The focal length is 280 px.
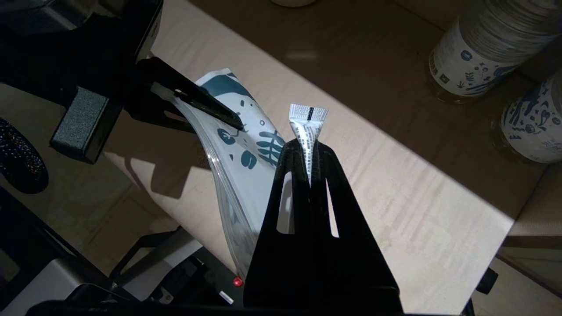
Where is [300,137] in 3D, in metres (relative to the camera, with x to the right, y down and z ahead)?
(0.008, -0.008, 0.115)

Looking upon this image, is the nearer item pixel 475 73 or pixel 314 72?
pixel 475 73

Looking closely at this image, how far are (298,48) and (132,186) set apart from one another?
1.009 metres

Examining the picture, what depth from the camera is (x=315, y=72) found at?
0.325 metres

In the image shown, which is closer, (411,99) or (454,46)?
(454,46)

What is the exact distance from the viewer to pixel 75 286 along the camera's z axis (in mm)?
358

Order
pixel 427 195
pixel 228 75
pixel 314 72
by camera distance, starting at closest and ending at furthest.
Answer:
pixel 228 75
pixel 427 195
pixel 314 72

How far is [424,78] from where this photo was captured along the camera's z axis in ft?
1.019

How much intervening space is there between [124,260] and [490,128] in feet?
2.985

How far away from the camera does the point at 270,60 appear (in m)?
0.332

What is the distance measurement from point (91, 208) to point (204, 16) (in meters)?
1.056

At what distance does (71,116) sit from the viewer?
143mm

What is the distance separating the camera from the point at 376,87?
316mm

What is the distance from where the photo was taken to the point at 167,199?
0.297m

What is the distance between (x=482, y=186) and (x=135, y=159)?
0.363 meters

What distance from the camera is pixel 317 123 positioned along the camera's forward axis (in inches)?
4.72

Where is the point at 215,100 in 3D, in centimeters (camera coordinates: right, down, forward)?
(-4.7, -4.1, 20.1)

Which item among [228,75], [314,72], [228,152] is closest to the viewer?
[228,152]

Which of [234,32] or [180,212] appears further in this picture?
[234,32]

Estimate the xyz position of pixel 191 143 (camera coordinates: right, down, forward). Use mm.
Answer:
(-98, -15, 309)

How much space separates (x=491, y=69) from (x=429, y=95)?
0.243 feet

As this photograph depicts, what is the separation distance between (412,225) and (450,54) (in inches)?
6.43

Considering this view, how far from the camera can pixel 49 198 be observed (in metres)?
1.129
